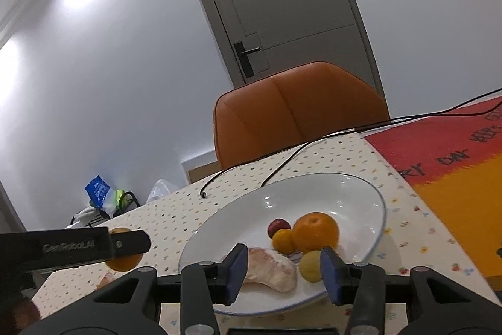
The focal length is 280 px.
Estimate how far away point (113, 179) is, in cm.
180.1
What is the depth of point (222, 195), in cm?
47.5
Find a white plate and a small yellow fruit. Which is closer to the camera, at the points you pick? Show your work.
White plate: at (346, 197), depth ≈ 29.0 cm
Small yellow fruit: at (309, 267), depth ≈ 21.8 cm
Depths: 21.8 < 29.0
Closer: small yellow fruit
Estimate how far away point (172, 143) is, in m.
1.727
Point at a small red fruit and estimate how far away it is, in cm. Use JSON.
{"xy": [284, 223], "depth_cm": 28.9}
